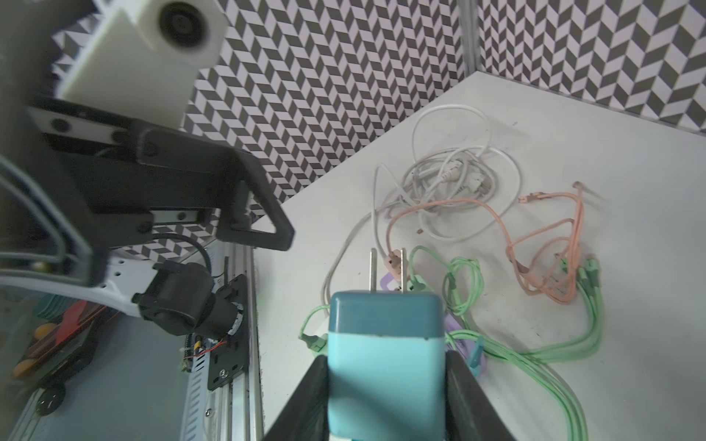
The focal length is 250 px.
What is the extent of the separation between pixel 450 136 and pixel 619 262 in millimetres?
366

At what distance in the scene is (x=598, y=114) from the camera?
43.1 cm

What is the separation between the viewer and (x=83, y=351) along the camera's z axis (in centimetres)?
55.0

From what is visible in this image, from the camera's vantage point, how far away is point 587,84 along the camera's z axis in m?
0.445

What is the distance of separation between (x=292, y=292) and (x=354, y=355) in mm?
399

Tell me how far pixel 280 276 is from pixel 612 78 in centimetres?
66.6

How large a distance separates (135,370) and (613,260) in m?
0.798

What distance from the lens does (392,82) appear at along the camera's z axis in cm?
64.4

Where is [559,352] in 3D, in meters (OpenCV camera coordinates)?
(0.190, 0.118, 0.257)

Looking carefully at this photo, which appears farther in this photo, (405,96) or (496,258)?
(405,96)

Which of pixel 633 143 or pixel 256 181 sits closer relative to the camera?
pixel 256 181

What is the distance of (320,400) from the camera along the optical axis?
2.90 inches

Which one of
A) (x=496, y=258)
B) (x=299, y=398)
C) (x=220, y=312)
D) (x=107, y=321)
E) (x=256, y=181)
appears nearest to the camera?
(x=299, y=398)

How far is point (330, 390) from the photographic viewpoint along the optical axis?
0.262 ft

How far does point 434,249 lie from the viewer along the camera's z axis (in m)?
0.387

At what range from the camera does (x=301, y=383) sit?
0.074 m

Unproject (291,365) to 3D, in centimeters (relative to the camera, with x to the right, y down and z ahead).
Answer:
(-12.5, 18.6, 36.3)
